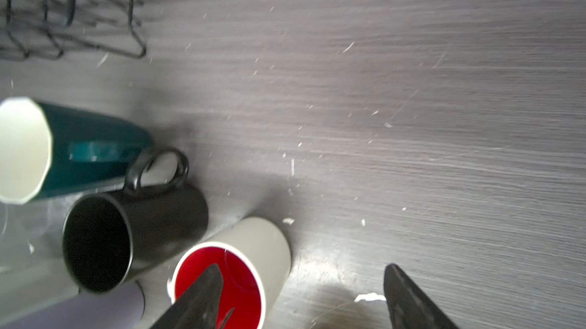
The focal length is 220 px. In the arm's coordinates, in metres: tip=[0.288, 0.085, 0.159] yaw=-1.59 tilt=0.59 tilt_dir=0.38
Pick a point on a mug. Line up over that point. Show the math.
Mug: pixel (129, 227)
Where the gripper would land: (342, 208)
Gap right in the picture: about -0.168 m
Gap up in the picture: about -0.007 m
Picture right, in the arm's axes = (cos(yaw), sin(yaw)) = (cos(-1.59), sin(-1.59)) = (-0.019, -1.000)
Picture up, in the arm's axes = (-sin(yaw), cos(yaw)) = (1.000, -0.019)
Move = gap right * picture right + gap up * picture up = -0.168 * (-0.019, -1.000) + (-0.007) * (1.000, -0.019) = (-0.004, 0.168) m
New position = tip + move = (0.288, 0.085) + (-0.004, 0.168) = (0.284, 0.253) m
Distance to move = sqrt((-0.004)^2 + 0.168^2) = 0.168 m
Lined up to begin with (within 0.02 m)? 0.168 >= 0.02, so no
